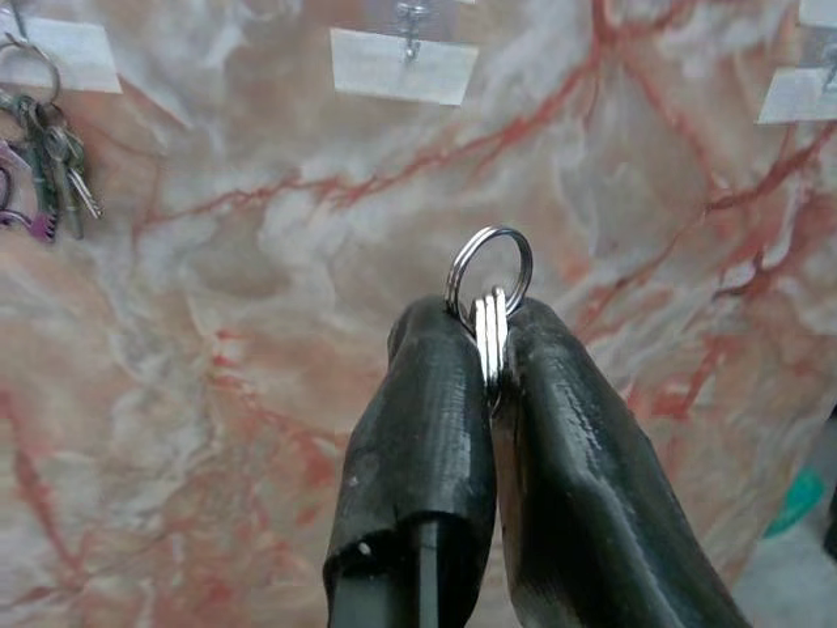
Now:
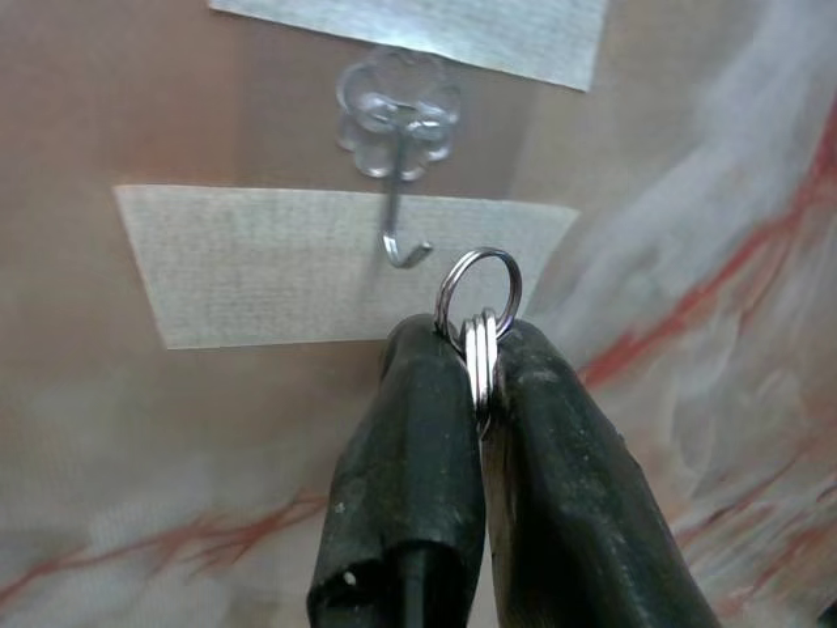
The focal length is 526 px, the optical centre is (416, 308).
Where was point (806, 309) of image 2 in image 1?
[621, 145]
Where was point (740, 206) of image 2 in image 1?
[559, 80]
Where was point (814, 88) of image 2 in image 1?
[576, 29]
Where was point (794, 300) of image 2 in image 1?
[611, 138]
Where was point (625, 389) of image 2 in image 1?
[524, 174]
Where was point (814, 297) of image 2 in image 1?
[623, 138]
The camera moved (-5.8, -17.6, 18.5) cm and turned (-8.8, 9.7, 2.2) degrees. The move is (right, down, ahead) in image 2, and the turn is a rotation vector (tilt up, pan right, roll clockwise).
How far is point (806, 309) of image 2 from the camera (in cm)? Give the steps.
Same point in image 1: (621, 145)
Lens distortion: small
Corrected for the turn = (621, 145) rotated by (8.8, -9.7, -2.2) degrees = (525, 56)
Disparity in x = 525 - 806 = -281 px
Pixels from centre = 525 - 416 = 109 px
Depth = (focal length × move right - pixels from centre × move ahead) / disparity = (526 × (-5.8) - 109 × 18.5) / (-281) = (-3050.8 - 2016.5) / (-281) = -5067.3 / (-281) = 18.0 cm
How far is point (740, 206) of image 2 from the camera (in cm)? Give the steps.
Same point in image 1: (559, 80)
Lens distortion: small
Corrected for the turn = (559, 80) rotated by (8.8, -9.7, -2.2) degrees = (464, -19)
Disparity in x = 464 - 740 = -276 px
Pixels from centre = 464 - 416 = 48 px
Depth = (focal length × move right - pixels from centre × move ahead) / disparity = (526 × (-5.8) - 48 × 18.5) / (-276) = (-3050.8 - 888) / (-276) = -3938.8 / (-276) = 14.3 cm
